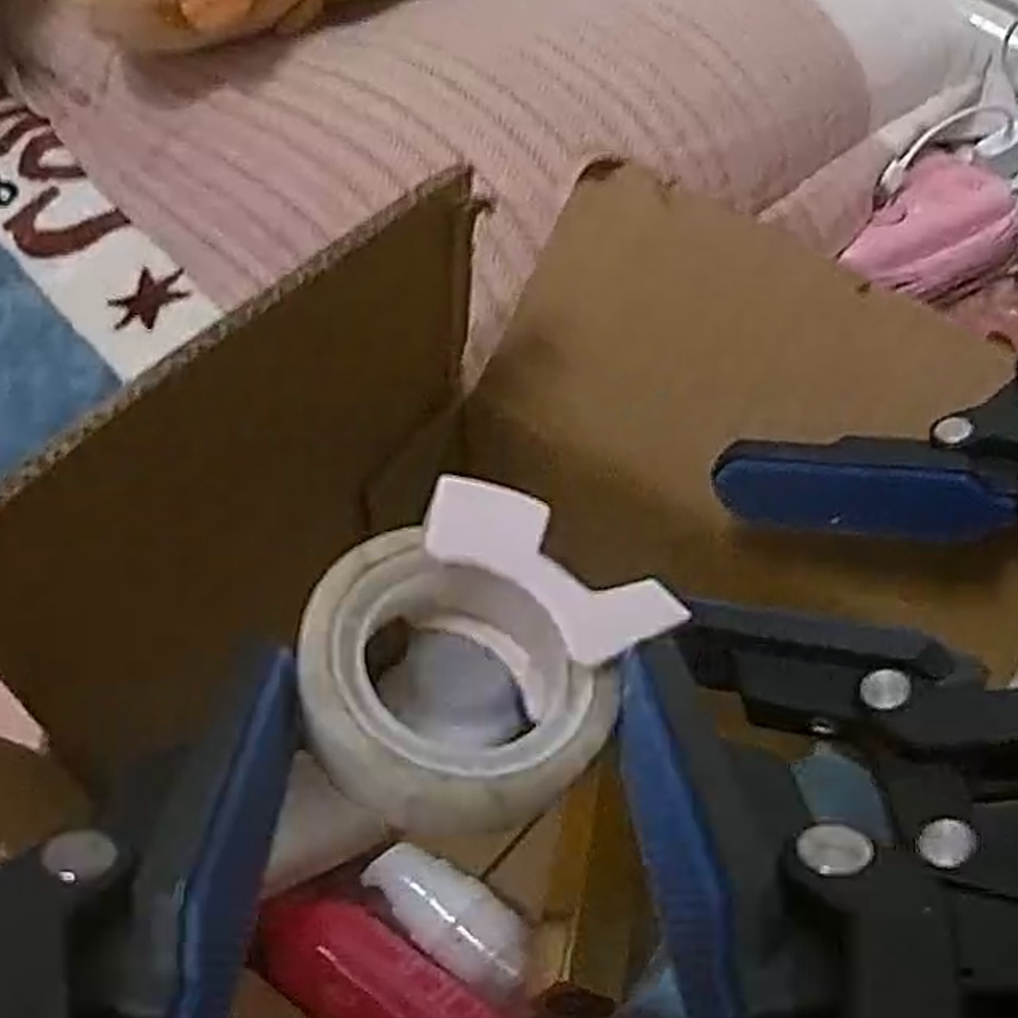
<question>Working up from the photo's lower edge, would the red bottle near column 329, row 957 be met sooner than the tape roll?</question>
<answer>yes</answer>
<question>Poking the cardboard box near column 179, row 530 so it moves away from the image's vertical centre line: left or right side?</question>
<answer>right</answer>
